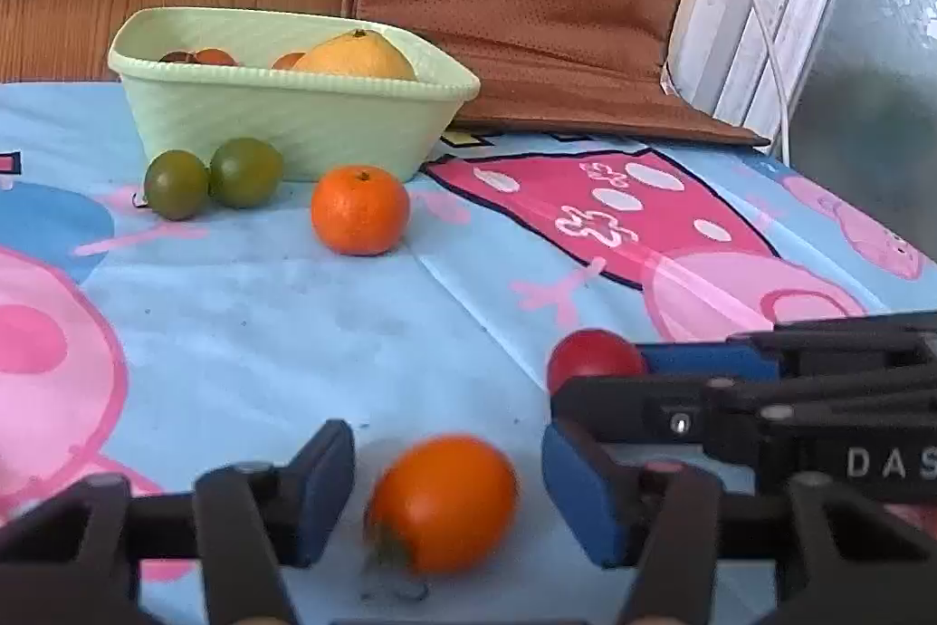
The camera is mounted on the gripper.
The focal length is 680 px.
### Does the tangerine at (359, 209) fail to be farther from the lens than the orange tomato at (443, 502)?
no

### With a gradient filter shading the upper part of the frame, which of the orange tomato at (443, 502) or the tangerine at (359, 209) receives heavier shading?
the tangerine

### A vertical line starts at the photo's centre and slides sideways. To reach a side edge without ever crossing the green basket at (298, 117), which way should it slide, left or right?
right

